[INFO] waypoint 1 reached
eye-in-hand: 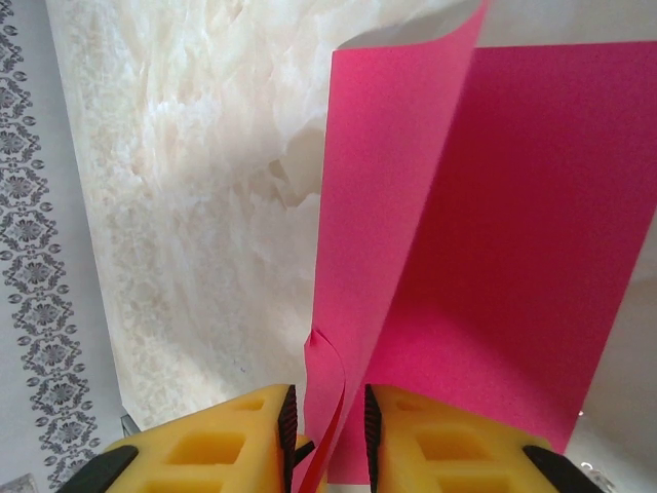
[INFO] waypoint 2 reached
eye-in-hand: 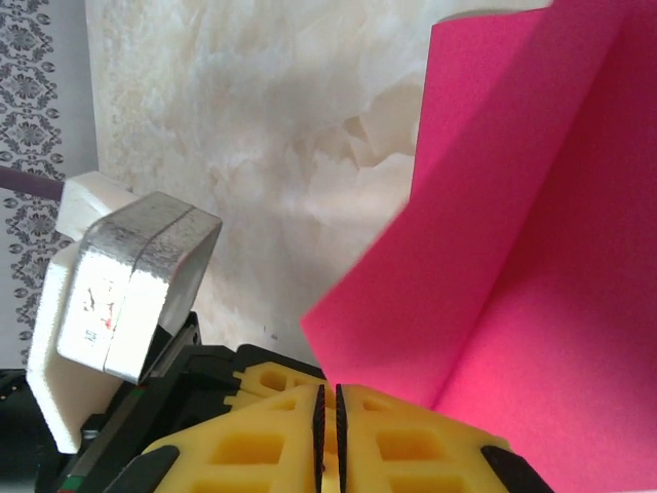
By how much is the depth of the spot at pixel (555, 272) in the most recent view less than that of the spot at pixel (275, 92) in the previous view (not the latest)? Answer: 2.1 in
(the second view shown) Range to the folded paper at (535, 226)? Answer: 4.2 in
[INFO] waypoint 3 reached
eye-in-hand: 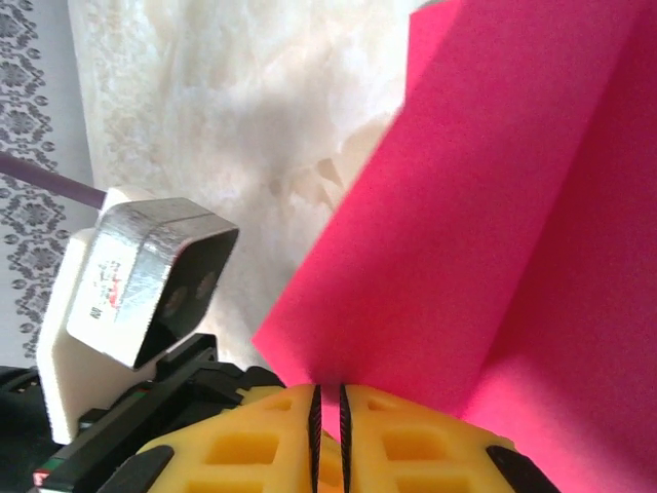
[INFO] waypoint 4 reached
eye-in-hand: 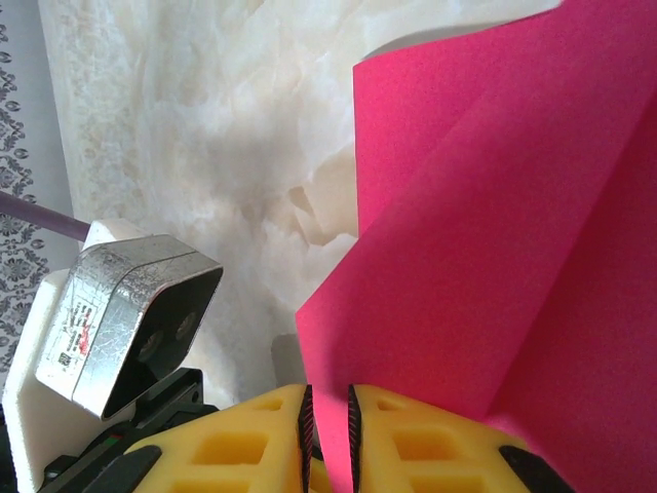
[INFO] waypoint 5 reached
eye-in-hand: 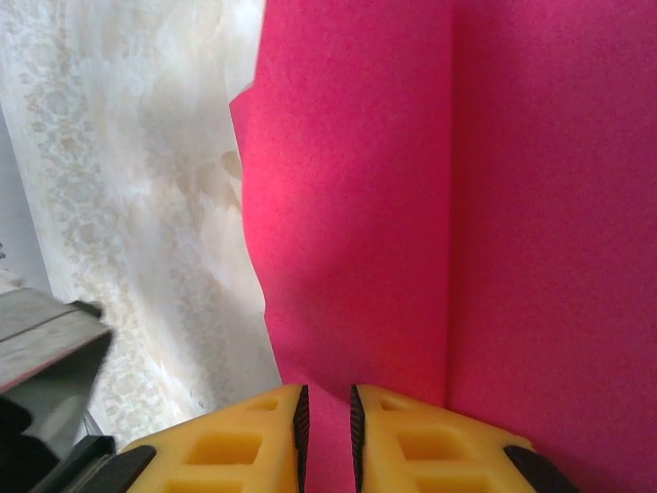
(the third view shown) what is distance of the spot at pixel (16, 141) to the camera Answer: 20.3 in
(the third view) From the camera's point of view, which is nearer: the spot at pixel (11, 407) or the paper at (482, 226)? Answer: The paper at (482, 226)
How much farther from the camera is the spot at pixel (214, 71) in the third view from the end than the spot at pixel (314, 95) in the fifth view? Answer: 4.7 in
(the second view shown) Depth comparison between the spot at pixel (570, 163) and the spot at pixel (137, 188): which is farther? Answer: The spot at pixel (137, 188)
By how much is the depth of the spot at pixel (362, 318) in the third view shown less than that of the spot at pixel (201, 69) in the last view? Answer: 0.9 in
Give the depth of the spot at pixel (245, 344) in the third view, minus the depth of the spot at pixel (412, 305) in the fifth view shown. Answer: 5.5 in
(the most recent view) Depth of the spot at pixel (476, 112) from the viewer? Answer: 2.5 in
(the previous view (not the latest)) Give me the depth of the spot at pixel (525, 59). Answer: 2.9 in
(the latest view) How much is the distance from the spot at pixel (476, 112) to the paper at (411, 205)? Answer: 0.8 in
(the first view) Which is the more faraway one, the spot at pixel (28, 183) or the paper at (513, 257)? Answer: The spot at pixel (28, 183)
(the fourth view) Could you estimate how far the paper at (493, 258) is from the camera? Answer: 3.2 in
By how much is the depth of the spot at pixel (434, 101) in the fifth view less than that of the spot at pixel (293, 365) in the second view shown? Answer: 3.6 in
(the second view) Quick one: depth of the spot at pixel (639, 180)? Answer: 3.5 in
